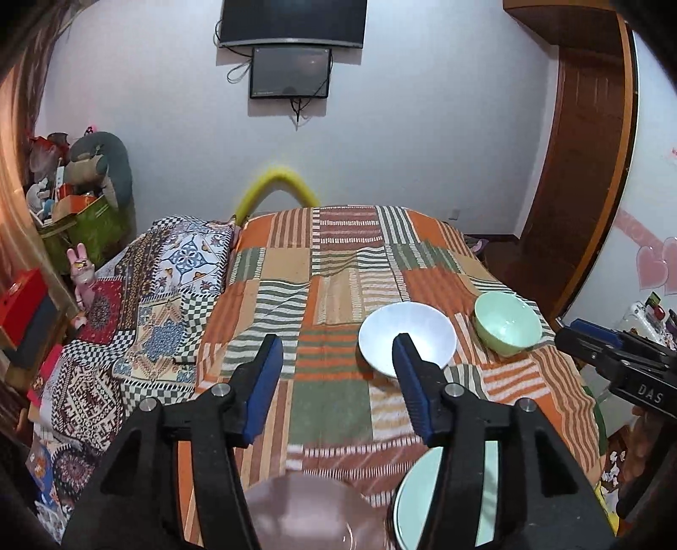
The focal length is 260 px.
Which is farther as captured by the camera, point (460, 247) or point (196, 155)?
point (196, 155)

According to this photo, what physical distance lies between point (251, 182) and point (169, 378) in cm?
117.8

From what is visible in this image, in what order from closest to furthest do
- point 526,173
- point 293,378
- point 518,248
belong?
point 293,378 → point 526,173 → point 518,248

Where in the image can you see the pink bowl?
[305,513]

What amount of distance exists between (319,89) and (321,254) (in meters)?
0.936

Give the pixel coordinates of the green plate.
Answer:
[408,508]

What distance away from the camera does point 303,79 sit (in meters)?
1.000

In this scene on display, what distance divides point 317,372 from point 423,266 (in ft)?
1.232

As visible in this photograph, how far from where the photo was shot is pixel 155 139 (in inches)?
39.70

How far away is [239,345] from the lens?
405mm

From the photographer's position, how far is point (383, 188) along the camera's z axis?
1.541 m

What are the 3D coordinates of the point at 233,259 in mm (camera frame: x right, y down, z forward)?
(-288, -39, 666)

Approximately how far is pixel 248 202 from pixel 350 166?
0.620 meters

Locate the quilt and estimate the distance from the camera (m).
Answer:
[338,406], 0.320 m

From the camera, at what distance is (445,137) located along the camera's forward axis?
4.618 feet

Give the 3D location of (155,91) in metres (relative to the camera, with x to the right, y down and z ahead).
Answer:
(-0.971, -0.962, 0.852)

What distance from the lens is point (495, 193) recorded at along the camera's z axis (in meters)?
1.758

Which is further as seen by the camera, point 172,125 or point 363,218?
point 172,125

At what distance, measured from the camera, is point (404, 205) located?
1.650 meters

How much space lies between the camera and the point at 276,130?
1.197 meters
